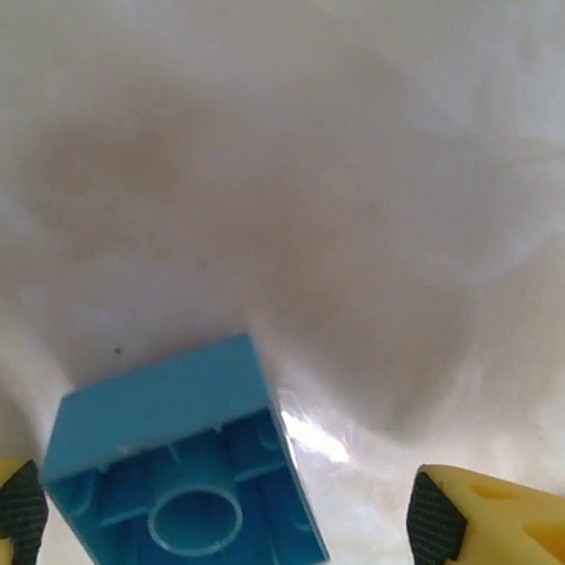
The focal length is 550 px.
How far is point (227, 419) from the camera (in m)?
0.07
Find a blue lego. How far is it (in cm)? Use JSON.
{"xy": [169, 473], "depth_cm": 7.4}
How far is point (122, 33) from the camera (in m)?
0.07
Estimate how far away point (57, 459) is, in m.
0.07
